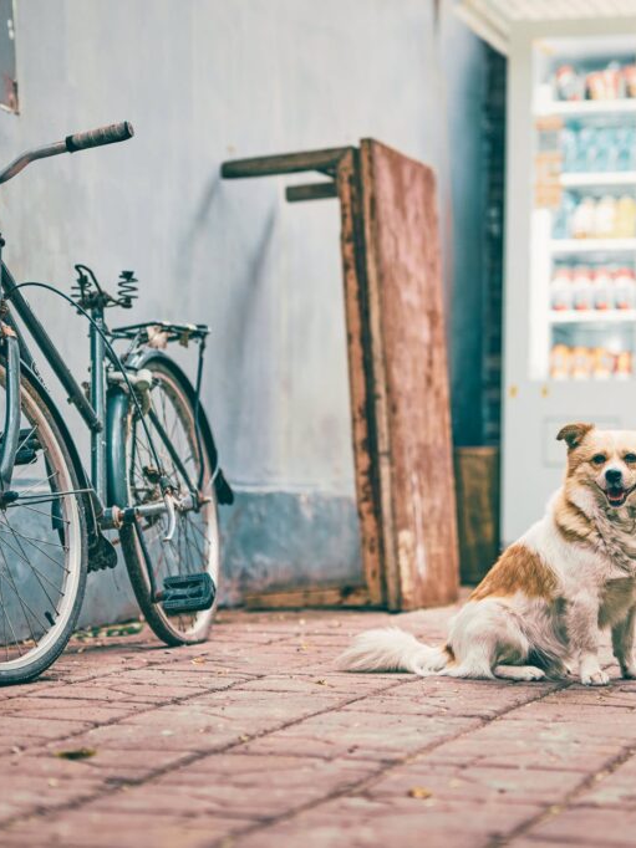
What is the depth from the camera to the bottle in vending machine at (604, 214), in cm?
897.7
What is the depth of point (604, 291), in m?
8.891
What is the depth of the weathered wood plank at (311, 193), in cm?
668.0
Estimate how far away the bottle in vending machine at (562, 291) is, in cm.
895.3
